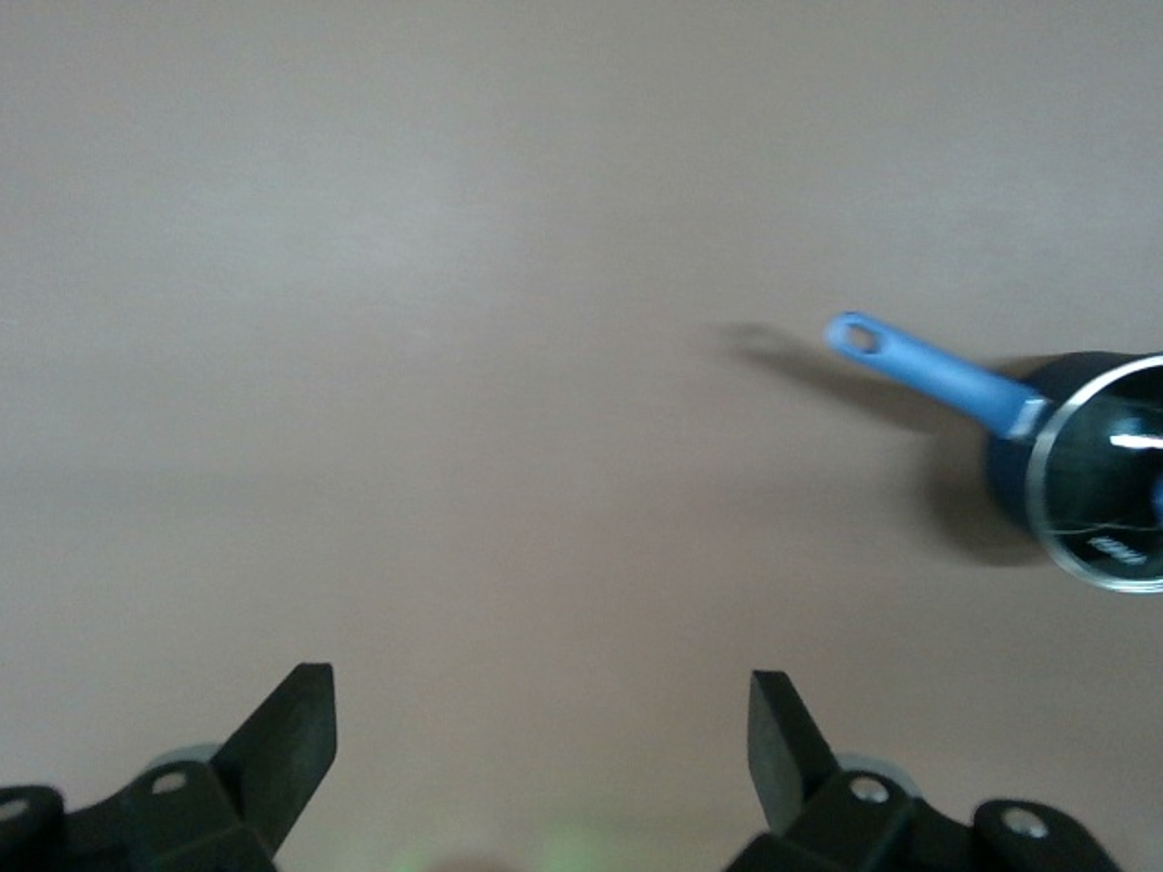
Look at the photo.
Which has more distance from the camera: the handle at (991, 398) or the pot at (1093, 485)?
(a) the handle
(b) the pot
b
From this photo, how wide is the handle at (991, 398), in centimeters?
3.0 centimeters.
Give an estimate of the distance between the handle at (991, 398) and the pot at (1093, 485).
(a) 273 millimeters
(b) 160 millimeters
b
